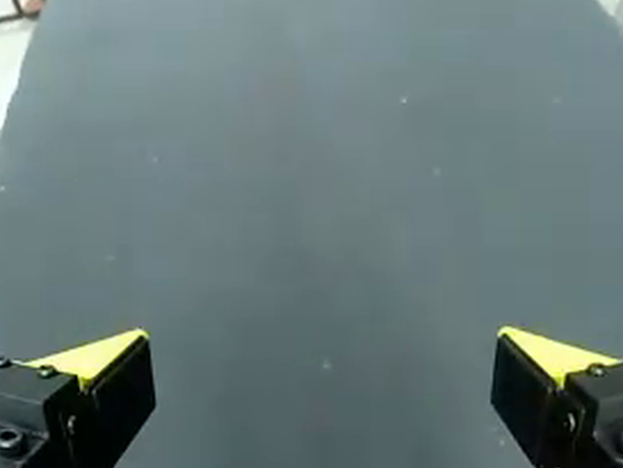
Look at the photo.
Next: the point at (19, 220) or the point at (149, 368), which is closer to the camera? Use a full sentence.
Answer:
In the depth comparison of the point at (19, 220) and the point at (149, 368), the closer one is the point at (149, 368).
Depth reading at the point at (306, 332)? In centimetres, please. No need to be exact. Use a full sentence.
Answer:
The camera is separated from the point at (306, 332) by 30 centimeters.
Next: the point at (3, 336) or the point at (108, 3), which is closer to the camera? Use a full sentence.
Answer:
Comparing how far the point at (3, 336) and the point at (108, 3) are from the camera, the nearer is the point at (3, 336).
